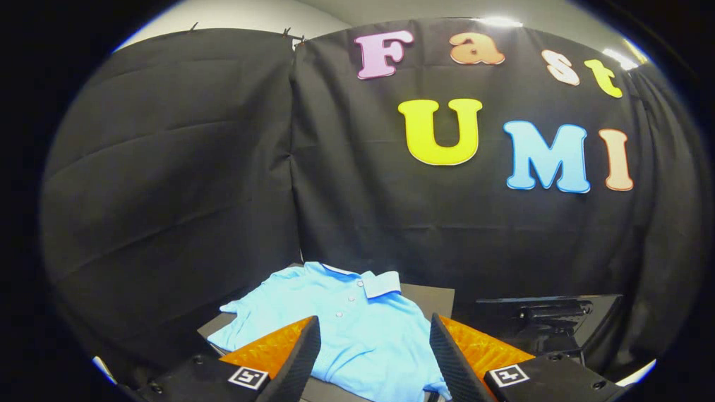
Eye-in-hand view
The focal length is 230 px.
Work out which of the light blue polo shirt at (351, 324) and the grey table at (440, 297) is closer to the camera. The light blue polo shirt is the nearer one.
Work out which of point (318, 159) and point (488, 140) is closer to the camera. Point (488, 140) is the nearer one.
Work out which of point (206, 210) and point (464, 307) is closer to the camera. Point (206, 210) is the nearer one.
